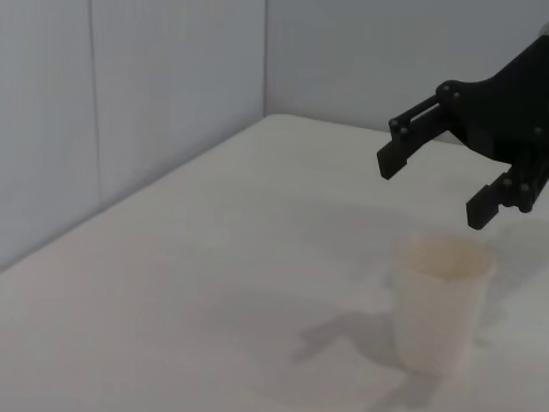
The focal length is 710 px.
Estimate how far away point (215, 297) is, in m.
0.56
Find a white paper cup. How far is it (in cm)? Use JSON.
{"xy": [433, 335], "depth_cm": 47.5}
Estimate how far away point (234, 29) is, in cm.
90.3
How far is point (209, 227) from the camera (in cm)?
67.4
